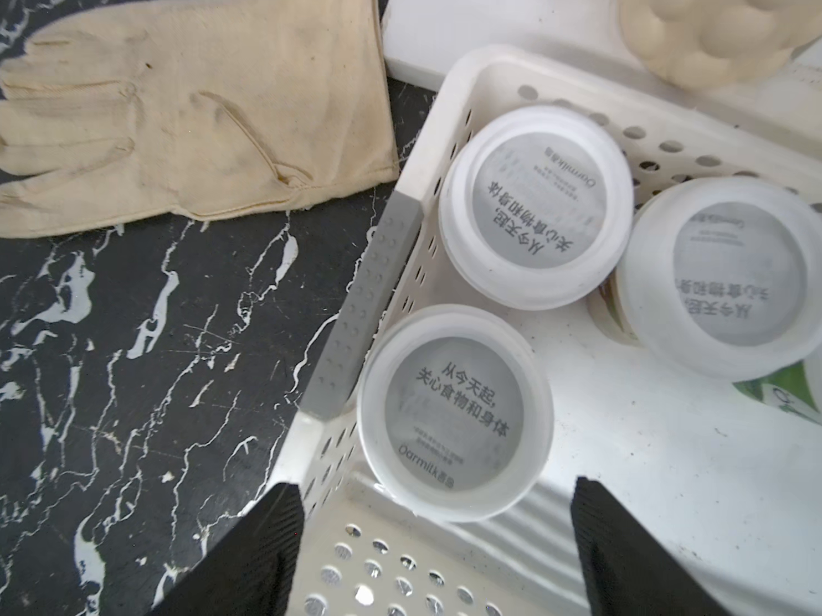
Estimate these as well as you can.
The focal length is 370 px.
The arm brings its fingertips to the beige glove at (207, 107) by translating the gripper five inches to the left, three inches up and seven inches forward.
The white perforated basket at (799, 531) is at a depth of seven inches.
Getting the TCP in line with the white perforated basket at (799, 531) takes seven inches to the right and four inches down.
